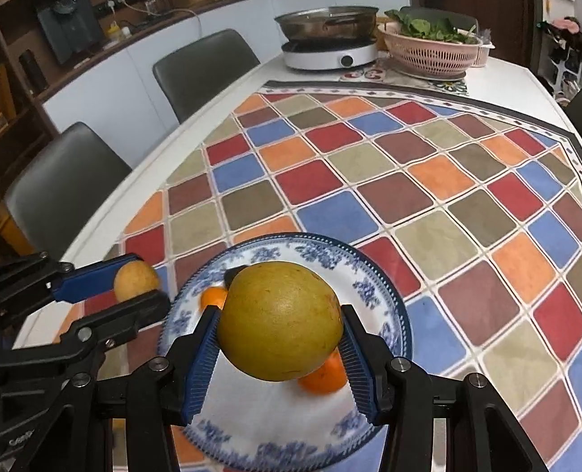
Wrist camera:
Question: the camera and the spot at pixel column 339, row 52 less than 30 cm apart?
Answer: no

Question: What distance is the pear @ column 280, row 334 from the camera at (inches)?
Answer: about 3.6 in

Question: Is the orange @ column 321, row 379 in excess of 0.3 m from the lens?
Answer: no

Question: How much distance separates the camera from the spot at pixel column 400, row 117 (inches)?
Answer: about 15.6 in

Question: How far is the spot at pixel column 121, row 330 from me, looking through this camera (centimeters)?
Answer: about 10.3 cm

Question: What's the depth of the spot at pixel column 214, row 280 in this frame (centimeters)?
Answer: about 25.7 cm

